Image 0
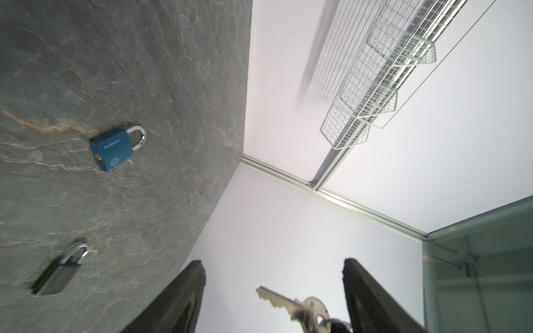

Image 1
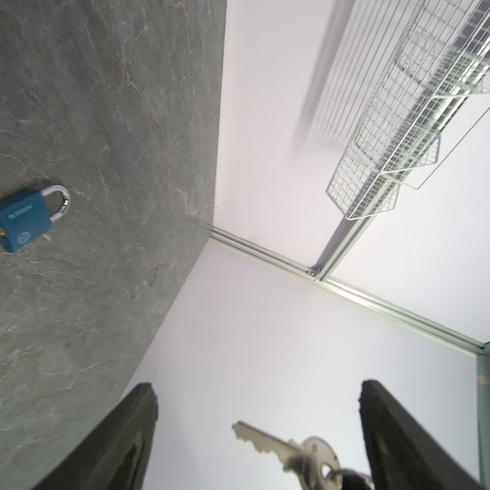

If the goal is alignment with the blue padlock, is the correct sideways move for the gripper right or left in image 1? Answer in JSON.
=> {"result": "left"}
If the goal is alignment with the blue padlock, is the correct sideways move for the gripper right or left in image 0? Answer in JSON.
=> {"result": "left"}
